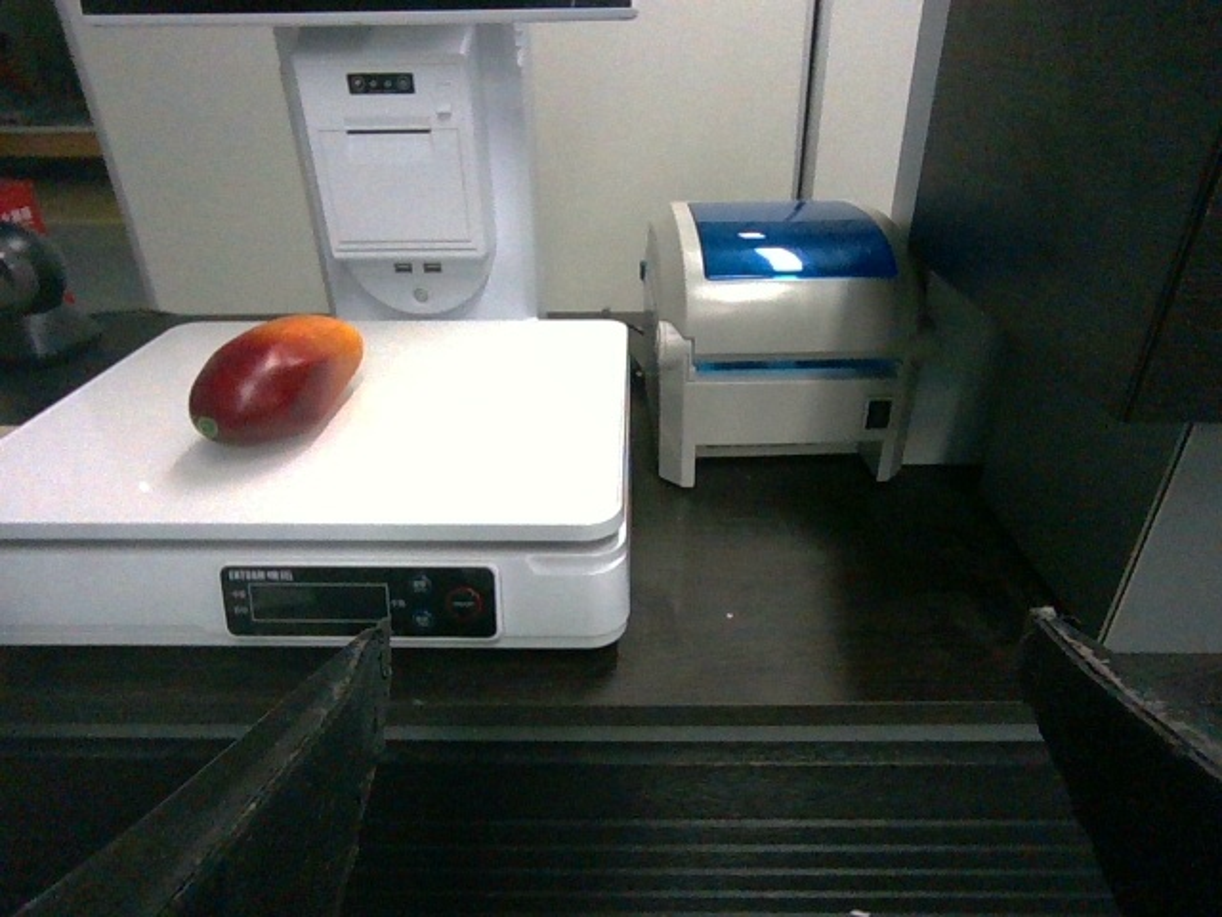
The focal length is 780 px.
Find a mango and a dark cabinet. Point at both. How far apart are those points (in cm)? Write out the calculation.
Mango: pixel (273, 375), depth ≈ 39.2 cm
Dark cabinet: pixel (1068, 249), depth ≈ 30.4 cm
Offset across the image ≈ 35.6 cm
Depth offset = 39.2 - 30.4 = 8.8 cm
Straight-line distance = √(offset across the image² + depth offset²) = √(35.6² + 8.8²) = 36.7 cm
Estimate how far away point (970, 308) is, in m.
0.484
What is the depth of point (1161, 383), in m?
0.264
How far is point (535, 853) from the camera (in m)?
0.419
